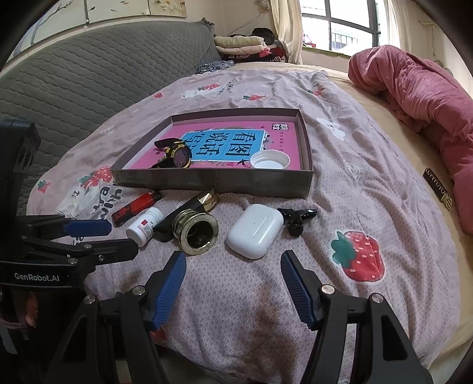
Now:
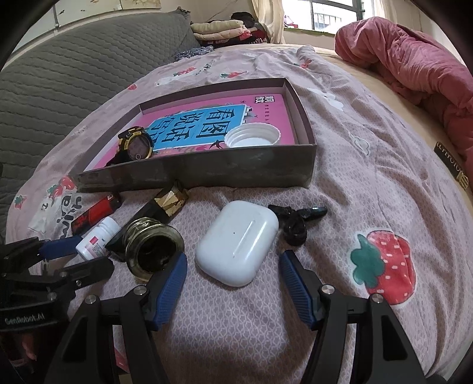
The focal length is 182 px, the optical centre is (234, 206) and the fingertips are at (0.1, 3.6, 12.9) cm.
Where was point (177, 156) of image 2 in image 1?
[212, 169]
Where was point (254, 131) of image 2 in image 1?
[271, 156]
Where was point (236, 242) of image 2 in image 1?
[254, 230]
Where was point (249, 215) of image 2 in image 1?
[265, 213]
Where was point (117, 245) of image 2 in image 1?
[163, 227]
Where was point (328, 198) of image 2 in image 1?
[319, 206]
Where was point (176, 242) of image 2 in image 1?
[214, 228]
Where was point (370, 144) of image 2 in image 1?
[360, 170]
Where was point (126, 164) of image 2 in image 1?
[166, 169]
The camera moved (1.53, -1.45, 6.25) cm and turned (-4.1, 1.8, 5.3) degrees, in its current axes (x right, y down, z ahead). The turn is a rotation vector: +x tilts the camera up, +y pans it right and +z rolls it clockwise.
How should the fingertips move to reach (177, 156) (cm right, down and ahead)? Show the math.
Match in image 1: (212, 169)
Lens distortion: too large to triangulate
Depth by eye ≈ 13.1 cm
Right of the camera ≈ -4.4 cm
Down from the camera ≈ -3.8 cm
Offset = (right, down, depth) - fingertips = (-4.4, -3.8, 13.1) - (0.1, 3.6, 12.9) = (-4.5, -7.4, 0.2) cm
Between the fingers? no
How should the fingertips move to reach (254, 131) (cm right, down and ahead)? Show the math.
Match in image 1: (271, 156)
Lens distortion: small
Corrected for the turn = (271, 156) rotated by (4.1, -1.8, -5.3) degrees = (260, 139)
Parallax in y = 139 - 131 = 8 px, too small to triangulate
Depth by eye ≈ 16.7 cm
Right of the camera ≈ 2.0 cm
Down from the camera ≈ -7.4 cm
Offset = (right, down, depth) - fingertips = (2.0, -7.4, 16.7) - (0.1, 3.6, 12.9) = (1.9, -11.0, 3.8) cm
Between the fingers? no
